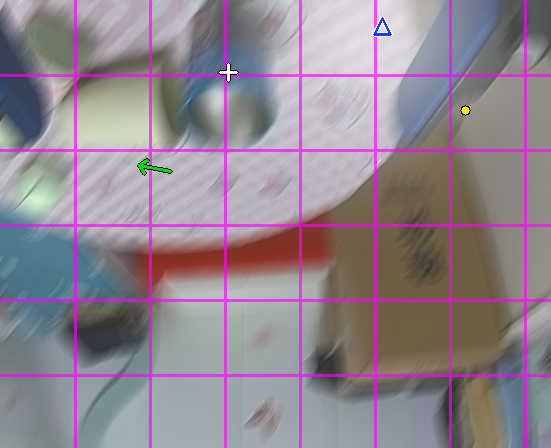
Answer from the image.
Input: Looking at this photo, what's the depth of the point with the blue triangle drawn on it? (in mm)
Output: Roughly 359 millimeters.
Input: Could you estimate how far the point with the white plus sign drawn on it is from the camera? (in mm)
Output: Roughly 278 millimeters.
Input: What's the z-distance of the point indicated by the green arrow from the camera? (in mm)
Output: Roughly 516 millimeters.
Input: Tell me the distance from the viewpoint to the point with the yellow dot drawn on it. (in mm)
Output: Roughly 1327 millimeters.
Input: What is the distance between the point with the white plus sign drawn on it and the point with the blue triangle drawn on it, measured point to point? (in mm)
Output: Roughly 172 millimeters.
